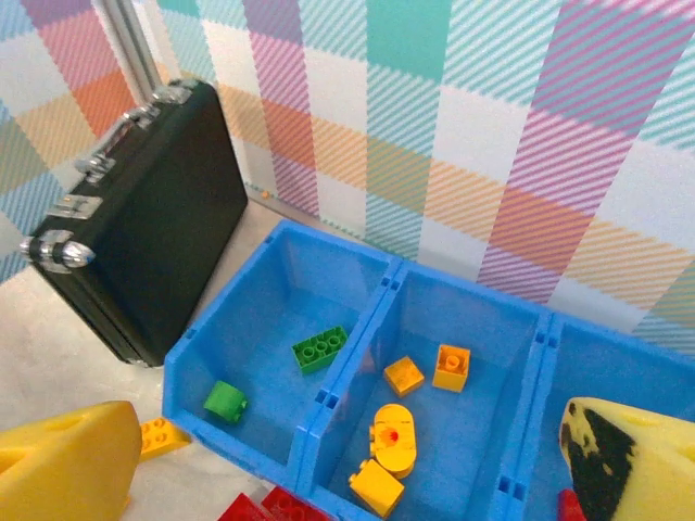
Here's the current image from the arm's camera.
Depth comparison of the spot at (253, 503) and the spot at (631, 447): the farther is the spot at (253, 503).
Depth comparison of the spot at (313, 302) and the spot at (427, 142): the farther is the spot at (313, 302).
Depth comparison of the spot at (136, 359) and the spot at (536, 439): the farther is the spot at (136, 359).
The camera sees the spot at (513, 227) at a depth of 472 mm.
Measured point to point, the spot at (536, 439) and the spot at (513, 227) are 230 mm apart.
